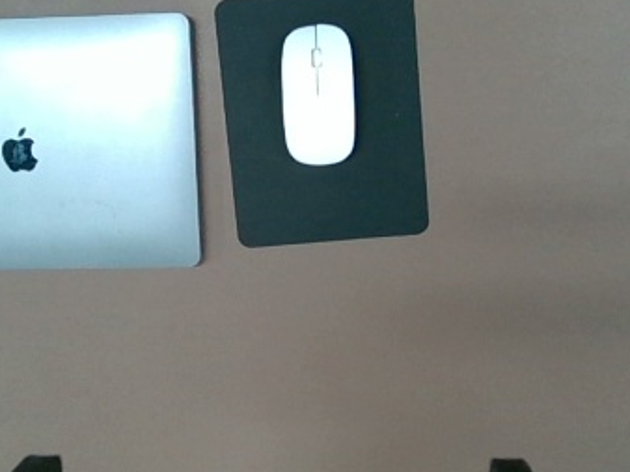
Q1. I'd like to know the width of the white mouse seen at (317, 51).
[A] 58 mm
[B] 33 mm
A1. A

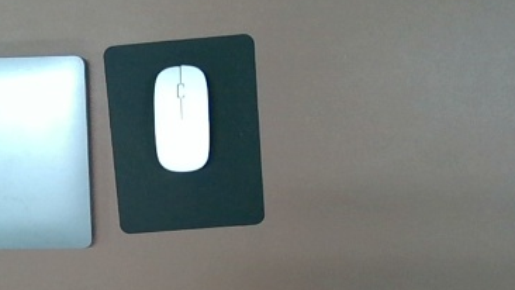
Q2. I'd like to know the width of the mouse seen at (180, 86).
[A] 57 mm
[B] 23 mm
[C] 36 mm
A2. A

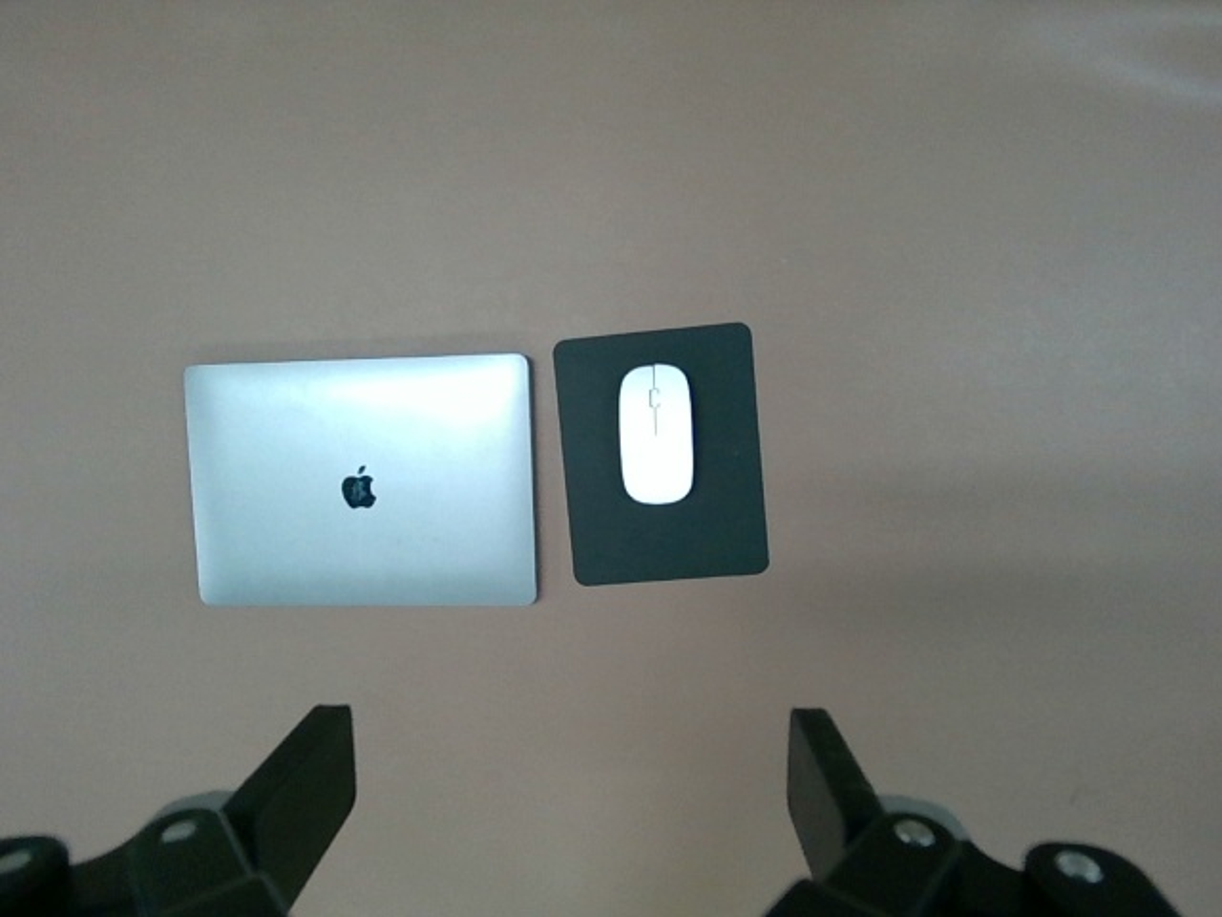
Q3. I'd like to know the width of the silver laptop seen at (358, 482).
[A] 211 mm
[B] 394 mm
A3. A

